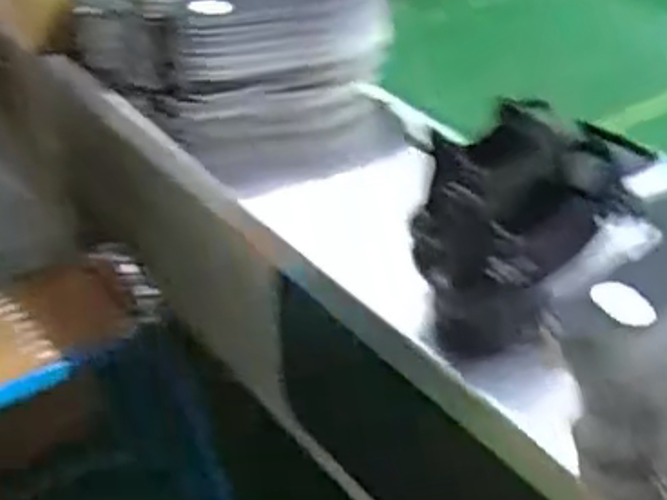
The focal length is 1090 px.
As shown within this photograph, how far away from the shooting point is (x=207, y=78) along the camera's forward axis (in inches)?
39.39

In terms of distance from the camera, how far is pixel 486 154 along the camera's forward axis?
2.737 ft

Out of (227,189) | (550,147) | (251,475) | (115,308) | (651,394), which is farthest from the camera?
(251,475)

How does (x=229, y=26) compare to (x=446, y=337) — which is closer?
(x=446, y=337)

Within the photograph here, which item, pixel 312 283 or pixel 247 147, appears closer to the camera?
pixel 312 283

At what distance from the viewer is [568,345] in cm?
61.9

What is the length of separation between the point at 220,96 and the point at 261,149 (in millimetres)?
64

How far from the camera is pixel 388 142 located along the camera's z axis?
104.5cm

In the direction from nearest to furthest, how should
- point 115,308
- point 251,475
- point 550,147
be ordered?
point 550,147 < point 115,308 < point 251,475

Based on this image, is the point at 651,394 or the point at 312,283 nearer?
the point at 651,394

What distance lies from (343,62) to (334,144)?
0.259ft

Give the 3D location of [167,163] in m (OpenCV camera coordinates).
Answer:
(-0.161, -0.084, 1.050)

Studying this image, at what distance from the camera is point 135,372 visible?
1267 millimetres

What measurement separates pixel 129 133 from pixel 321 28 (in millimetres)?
230

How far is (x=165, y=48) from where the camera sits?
39.40 inches

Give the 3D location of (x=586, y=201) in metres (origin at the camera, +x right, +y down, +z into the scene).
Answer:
(0.176, -0.034, 0.757)

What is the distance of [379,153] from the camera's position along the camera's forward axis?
3.397ft

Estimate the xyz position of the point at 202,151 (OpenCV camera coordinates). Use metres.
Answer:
(-0.125, -0.094, 1.027)

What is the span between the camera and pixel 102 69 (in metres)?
1.124

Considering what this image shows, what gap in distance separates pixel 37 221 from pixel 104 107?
11.99 inches

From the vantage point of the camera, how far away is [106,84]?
113.6 cm

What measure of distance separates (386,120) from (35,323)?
0.448 metres

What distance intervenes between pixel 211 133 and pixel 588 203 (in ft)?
1.324
